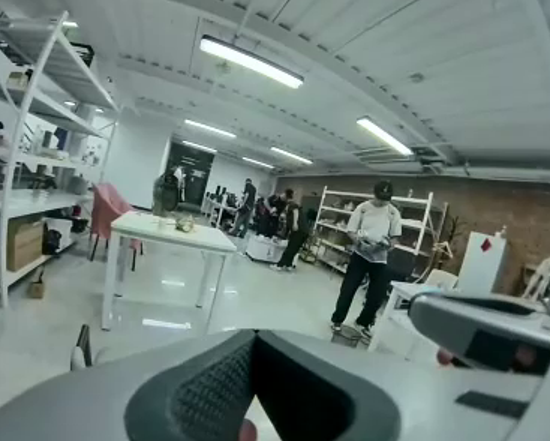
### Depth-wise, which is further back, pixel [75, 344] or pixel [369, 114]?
Pixel [369, 114].

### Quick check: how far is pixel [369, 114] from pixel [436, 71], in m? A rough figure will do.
1.4 meters.

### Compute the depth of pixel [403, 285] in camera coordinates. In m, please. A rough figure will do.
1.6 meters.

